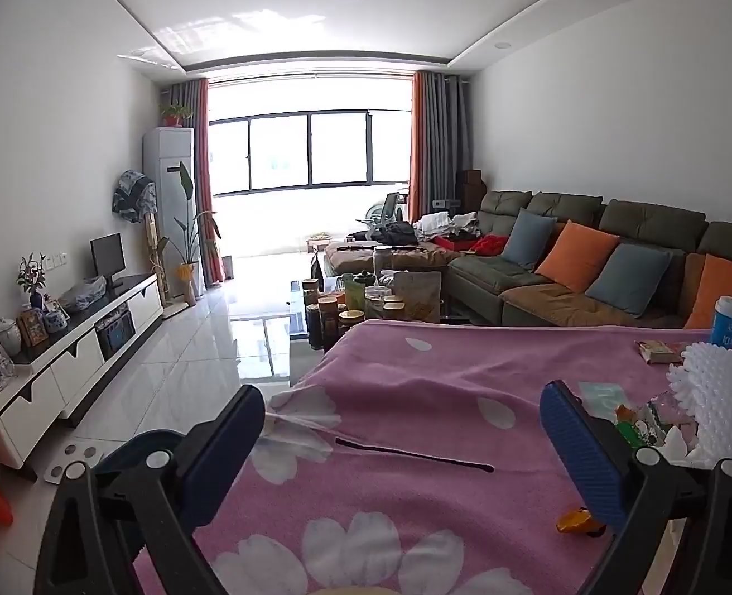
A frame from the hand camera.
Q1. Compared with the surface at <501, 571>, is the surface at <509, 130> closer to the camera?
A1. no

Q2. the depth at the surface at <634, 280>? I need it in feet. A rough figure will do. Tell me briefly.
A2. It's roughly 4 feet from the lens.

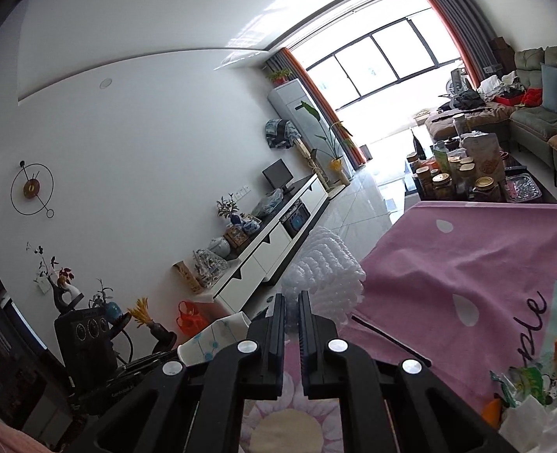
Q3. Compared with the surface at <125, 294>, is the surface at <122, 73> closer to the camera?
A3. no

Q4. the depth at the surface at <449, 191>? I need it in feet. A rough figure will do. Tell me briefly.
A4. It's roughly 3 feet from the lens.

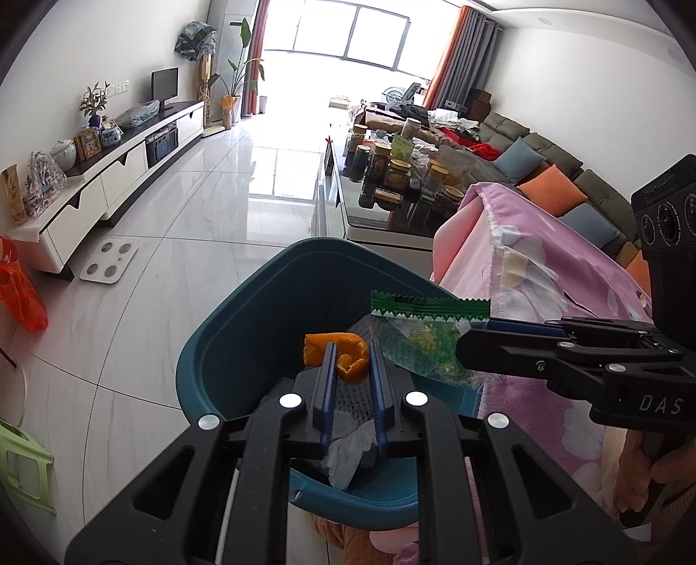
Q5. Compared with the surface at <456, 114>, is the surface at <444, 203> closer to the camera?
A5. yes

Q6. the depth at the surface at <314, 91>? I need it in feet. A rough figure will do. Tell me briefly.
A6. It's roughly 12 feet from the lens.

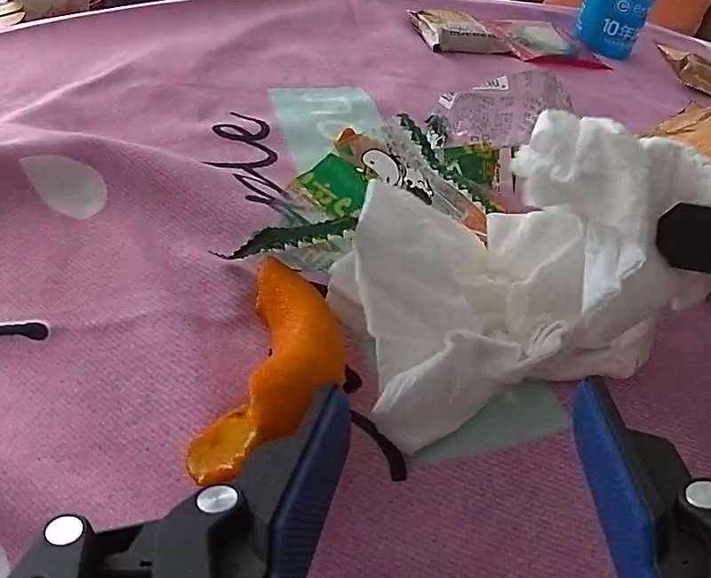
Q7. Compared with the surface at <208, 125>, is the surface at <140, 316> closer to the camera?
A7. yes

